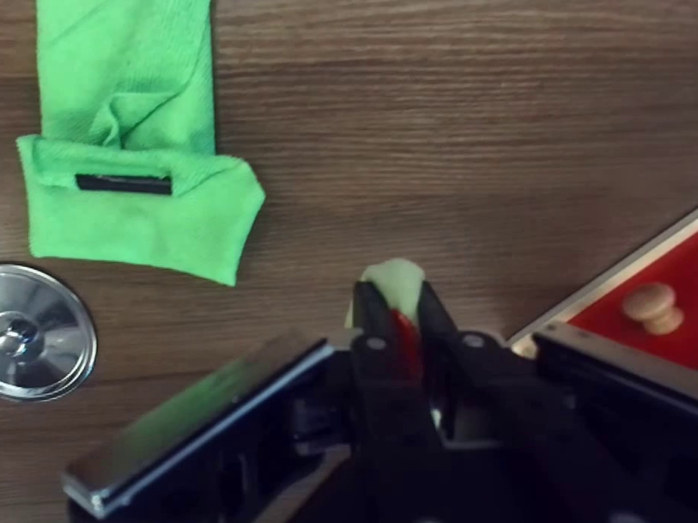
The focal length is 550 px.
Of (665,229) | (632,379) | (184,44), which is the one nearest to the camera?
(632,379)

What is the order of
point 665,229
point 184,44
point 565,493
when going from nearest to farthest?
point 565,493, point 184,44, point 665,229

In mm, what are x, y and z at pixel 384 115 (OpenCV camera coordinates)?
(19, -81, 309)

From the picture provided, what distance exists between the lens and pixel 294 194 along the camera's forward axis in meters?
0.320

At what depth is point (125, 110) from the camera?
286mm

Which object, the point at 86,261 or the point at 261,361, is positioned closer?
the point at 261,361

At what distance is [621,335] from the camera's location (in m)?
0.302

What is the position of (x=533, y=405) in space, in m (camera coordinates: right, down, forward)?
(0.032, 0.025, 0.101)

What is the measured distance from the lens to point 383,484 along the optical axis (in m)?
0.078

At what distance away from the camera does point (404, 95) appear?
0.307m

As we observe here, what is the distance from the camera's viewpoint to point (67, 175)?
0.278 meters

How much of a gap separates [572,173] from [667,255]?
0.071m

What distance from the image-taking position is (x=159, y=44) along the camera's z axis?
0.274 m

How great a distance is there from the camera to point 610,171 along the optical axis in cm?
32.5

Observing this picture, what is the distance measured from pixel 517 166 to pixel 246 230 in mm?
158

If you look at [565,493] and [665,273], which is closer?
[565,493]

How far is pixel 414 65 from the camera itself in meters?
0.302

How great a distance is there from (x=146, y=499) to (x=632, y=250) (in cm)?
33.0

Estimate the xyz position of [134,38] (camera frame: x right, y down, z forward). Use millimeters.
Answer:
(-109, -114, 276)

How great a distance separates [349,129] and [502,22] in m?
0.096

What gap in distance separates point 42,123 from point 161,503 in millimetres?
274

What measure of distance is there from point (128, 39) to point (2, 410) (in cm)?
26.2
